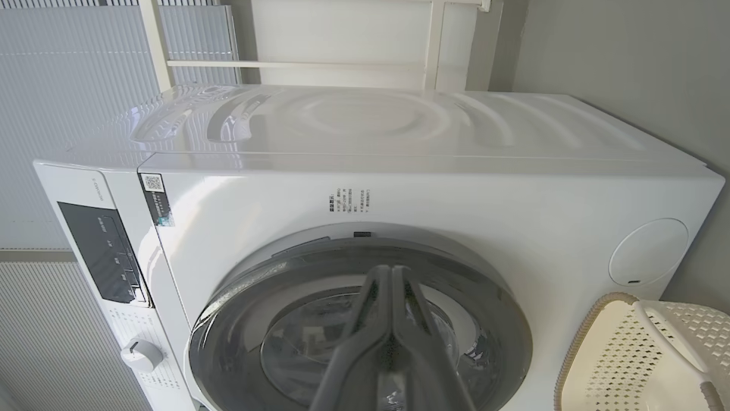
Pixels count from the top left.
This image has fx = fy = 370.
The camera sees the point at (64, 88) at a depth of 1.012 m.
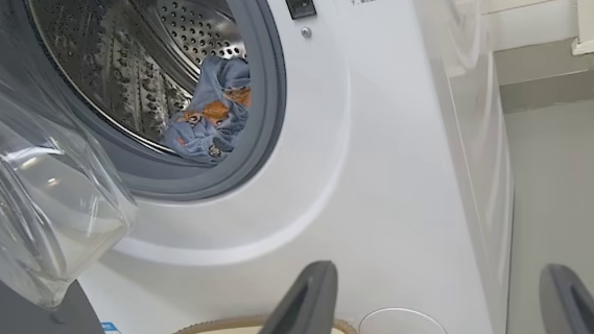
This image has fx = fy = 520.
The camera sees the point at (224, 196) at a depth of 0.549 m.
